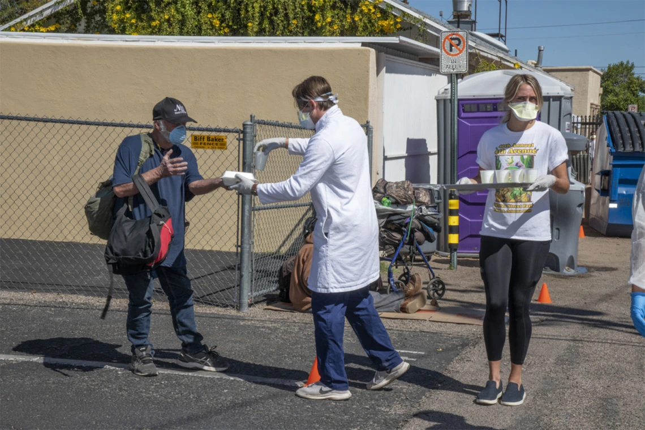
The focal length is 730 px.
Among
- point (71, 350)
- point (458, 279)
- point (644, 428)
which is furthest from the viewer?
point (458, 279)

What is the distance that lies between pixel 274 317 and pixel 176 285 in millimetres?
2106

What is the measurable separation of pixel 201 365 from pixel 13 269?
5.02 m

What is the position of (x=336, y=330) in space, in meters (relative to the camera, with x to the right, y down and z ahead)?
(0.09, 0.73, 4.60)

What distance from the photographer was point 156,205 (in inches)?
192

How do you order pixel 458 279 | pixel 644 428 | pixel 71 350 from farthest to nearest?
pixel 458 279 > pixel 71 350 > pixel 644 428

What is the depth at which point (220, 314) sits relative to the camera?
23.7 feet

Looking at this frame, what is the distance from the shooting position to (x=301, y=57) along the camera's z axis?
1018 cm

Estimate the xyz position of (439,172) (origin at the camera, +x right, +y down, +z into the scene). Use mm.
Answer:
(1754, -641, 10953)

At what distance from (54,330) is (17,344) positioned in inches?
18.8

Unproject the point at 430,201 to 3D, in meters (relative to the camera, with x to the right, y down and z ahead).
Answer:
(1.48, -0.18, 9.98)

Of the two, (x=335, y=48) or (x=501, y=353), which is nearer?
(x=501, y=353)

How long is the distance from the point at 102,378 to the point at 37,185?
22.2ft

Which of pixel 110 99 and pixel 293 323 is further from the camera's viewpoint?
pixel 110 99

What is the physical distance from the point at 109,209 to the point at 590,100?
3722 cm

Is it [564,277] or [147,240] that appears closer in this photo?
[147,240]

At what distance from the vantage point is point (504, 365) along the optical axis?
549 centimetres

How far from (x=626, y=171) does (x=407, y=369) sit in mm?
9076

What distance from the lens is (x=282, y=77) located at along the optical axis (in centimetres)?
1027

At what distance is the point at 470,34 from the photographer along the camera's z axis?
64.0 feet

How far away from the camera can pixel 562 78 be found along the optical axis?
126 ft

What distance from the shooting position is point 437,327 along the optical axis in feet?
22.1

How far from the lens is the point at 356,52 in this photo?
989 centimetres
